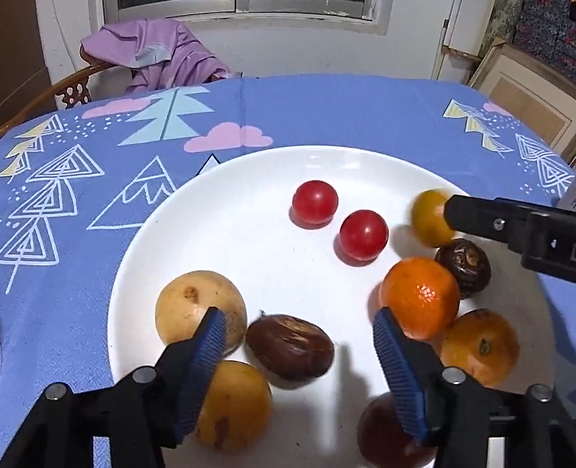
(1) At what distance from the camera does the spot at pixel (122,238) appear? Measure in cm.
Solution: 21.3cm
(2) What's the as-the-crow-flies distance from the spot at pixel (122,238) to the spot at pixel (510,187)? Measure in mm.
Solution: 391mm
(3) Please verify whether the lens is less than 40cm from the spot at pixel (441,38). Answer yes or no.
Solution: No
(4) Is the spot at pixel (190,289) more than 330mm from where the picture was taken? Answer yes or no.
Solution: No
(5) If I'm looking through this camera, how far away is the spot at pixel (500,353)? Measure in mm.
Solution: 120mm
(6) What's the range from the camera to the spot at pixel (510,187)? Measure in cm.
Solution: 29.5cm
